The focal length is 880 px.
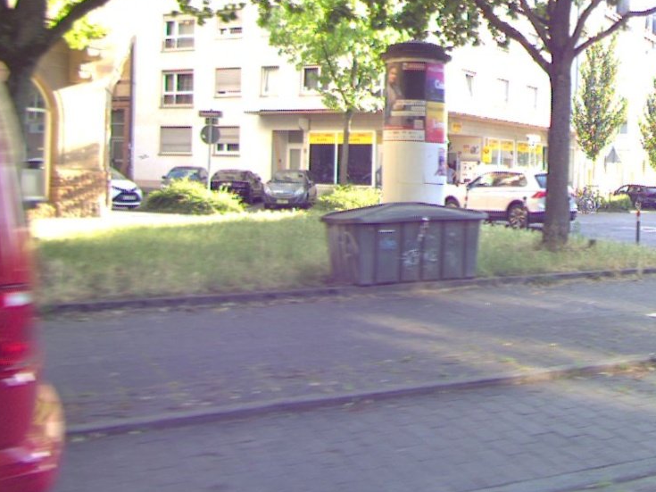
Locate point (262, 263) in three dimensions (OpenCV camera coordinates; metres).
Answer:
(-0.69, 0.18, 10.22)

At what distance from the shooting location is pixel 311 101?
41.1m

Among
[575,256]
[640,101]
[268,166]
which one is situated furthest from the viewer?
[640,101]

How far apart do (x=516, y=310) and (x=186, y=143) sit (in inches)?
1525

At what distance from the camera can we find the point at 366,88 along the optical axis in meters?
34.0

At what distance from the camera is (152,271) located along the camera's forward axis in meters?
10.4

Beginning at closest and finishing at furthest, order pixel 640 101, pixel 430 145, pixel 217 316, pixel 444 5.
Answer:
1. pixel 217 316
2. pixel 444 5
3. pixel 430 145
4. pixel 640 101

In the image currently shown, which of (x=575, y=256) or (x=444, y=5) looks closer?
(x=575, y=256)

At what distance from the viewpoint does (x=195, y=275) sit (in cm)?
985

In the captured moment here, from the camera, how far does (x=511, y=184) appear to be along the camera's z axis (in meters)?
23.7

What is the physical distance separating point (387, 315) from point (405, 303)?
2.36 feet

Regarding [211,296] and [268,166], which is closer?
[211,296]

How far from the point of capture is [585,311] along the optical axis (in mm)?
8360

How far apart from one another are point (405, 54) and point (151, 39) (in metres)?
30.3

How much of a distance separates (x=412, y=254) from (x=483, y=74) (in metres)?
33.7

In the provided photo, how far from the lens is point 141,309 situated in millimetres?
8797

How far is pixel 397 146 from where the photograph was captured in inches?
755

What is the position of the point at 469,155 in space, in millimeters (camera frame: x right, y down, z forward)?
(6844, -4124, 41801)

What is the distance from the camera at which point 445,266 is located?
10.1 meters

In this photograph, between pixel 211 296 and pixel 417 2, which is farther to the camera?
pixel 417 2

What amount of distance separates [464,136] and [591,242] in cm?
3036

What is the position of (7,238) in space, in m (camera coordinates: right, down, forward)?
(-1.13, -0.03, 3.47)

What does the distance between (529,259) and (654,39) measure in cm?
5932
